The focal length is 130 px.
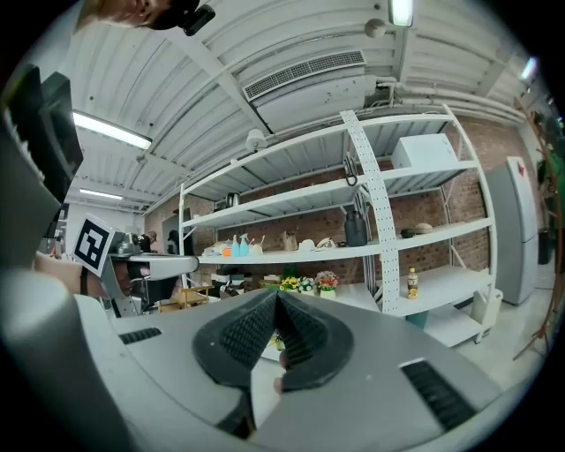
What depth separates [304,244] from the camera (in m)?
0.95

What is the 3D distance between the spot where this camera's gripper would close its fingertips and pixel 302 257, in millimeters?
754

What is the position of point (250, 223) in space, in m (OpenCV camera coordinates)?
(-0.373, -0.025, 1.796)

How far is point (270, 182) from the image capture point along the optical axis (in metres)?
1.64

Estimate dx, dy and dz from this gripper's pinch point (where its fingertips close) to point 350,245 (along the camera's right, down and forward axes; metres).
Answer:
(0.467, 0.074, 0.667)

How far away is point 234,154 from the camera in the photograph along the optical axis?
1.97 m

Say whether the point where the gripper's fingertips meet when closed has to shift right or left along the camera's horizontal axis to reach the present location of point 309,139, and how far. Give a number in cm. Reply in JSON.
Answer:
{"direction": "right", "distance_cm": 24.0}

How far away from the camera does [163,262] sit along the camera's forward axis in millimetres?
154

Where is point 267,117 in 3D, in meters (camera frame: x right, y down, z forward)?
(-0.116, -1.297, 1.349)

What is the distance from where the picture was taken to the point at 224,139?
76.71 inches

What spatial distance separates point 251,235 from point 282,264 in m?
0.58

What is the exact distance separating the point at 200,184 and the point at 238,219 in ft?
1.95

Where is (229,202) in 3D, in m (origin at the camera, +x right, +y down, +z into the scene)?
(-0.482, -0.229, 1.274)

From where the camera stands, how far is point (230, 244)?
1582 mm

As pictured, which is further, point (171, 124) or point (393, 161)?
point (171, 124)

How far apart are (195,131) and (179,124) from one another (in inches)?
10.75

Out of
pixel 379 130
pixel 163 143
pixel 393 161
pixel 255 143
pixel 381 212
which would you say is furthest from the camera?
pixel 163 143

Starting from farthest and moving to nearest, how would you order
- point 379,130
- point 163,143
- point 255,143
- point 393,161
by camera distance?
point 163,143 > point 255,143 > point 393,161 > point 379,130

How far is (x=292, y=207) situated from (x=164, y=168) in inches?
110.34

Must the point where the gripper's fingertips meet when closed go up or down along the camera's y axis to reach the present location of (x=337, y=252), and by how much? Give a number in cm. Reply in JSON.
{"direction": "down", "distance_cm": 10.8}

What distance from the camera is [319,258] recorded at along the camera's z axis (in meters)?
0.79

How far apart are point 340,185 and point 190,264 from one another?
835 millimetres

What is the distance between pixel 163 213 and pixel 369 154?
454.5 cm

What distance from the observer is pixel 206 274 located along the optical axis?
2122 millimetres

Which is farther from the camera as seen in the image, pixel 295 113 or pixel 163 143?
pixel 163 143

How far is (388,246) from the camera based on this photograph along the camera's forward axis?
62.9 centimetres

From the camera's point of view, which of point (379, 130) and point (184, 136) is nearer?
point (379, 130)
